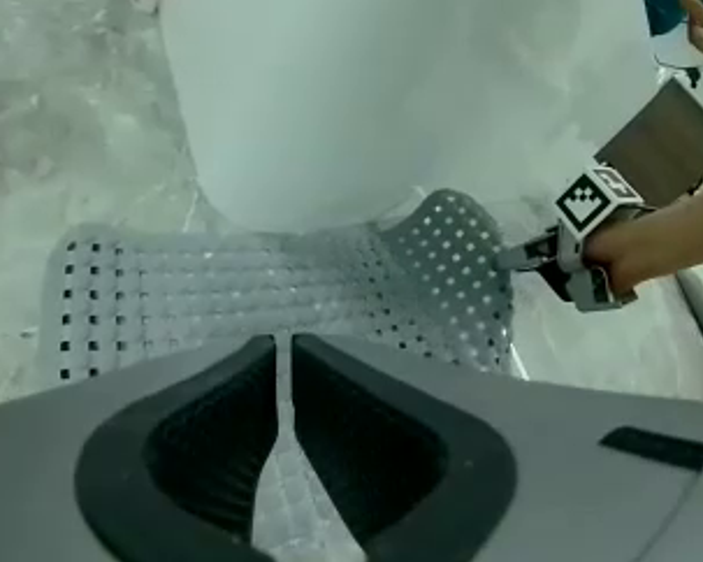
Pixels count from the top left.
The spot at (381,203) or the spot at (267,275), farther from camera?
the spot at (381,203)

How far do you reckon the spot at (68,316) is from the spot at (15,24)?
about 60.1cm

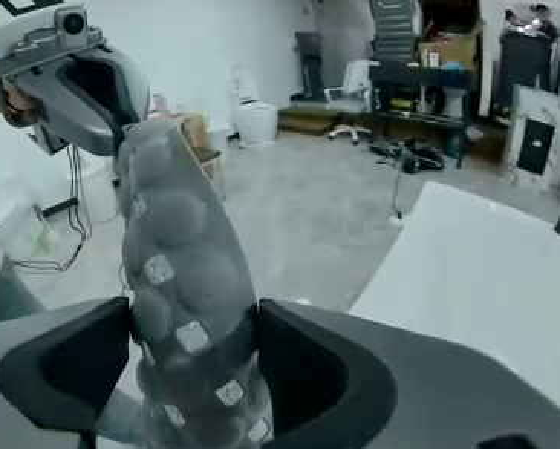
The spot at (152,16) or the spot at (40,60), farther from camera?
the spot at (152,16)

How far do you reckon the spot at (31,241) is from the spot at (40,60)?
about 237.2cm

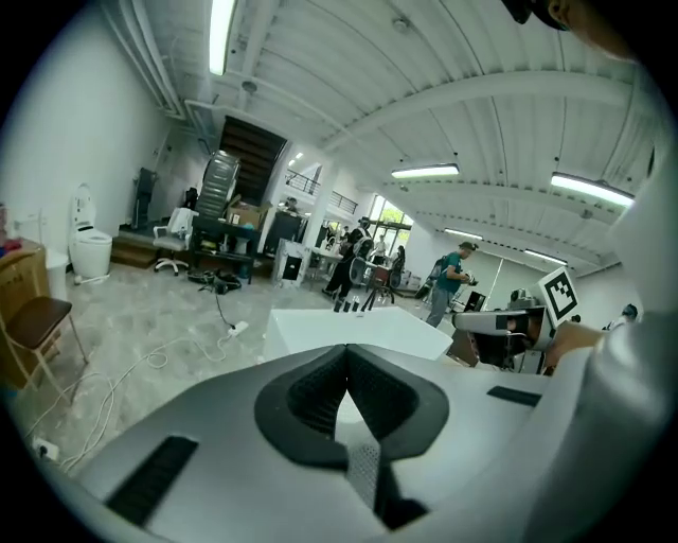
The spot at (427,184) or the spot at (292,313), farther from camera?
the spot at (427,184)

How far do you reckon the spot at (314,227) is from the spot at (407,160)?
about 230.6cm

